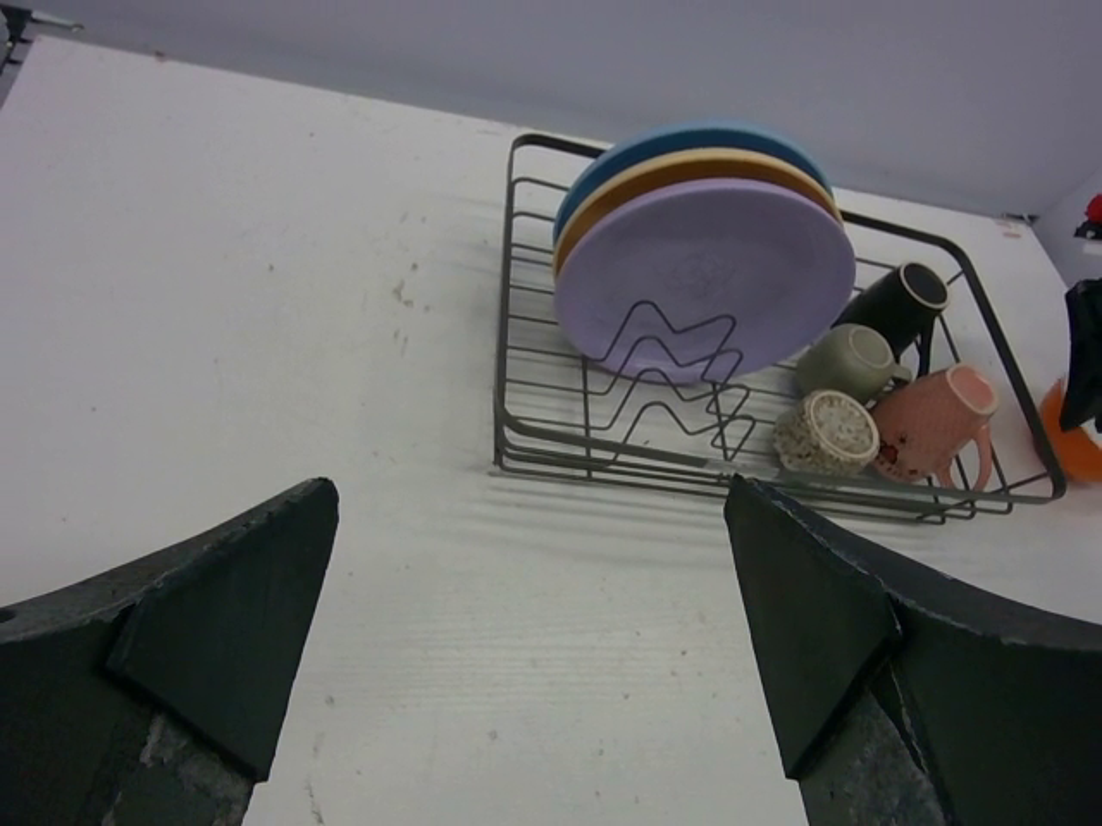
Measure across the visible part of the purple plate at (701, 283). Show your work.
Physical span: about 19.1 cm
Edge pixels: (562, 328), (845, 234)
Span in the image = sqrt((845 - 562)^2 + (328 - 234)^2) = 298 px
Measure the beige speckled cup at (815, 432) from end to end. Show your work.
Physical span: about 7.5 cm
Edge pixels: (773, 432), (877, 432)
Span in the image = 877 - 773 = 104 px
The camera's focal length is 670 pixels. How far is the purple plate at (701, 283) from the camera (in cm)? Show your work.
Depth = focal length * physical span / span in the image = 670 * 19.1 / 298 = 42.9 cm
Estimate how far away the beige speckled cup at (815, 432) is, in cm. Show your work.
Depth = focal length * physical span / span in the image = 670 * 7.5 / 104 = 48.3 cm
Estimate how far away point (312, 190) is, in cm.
54.8
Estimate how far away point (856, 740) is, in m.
0.094
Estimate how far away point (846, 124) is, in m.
0.745
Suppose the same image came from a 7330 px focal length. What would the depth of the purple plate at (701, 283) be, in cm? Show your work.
Depth = focal length * physical span / span in the image = 7330 * 19.1 / 298 = 469.8 cm
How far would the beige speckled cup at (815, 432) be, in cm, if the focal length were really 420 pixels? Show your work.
Depth = focal length * physical span / span in the image = 420 * 7.5 / 104 = 30.3 cm
